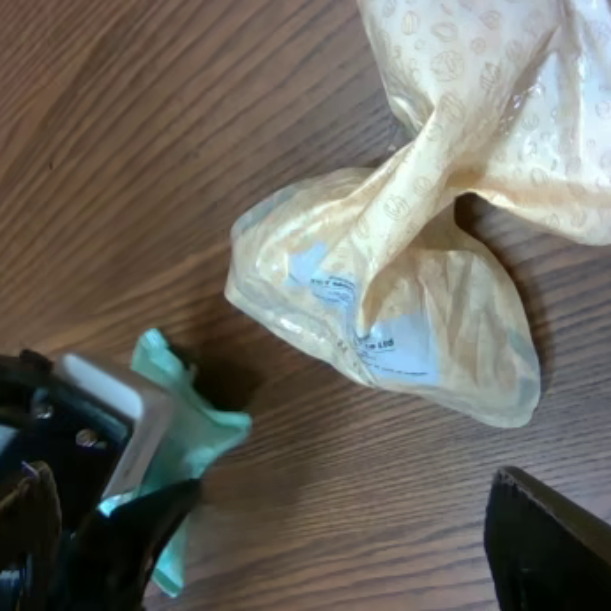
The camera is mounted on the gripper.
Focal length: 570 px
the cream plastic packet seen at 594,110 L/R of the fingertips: Right
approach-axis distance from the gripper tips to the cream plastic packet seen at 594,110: 99 millimeters
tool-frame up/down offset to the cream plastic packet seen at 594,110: 50 millimeters up
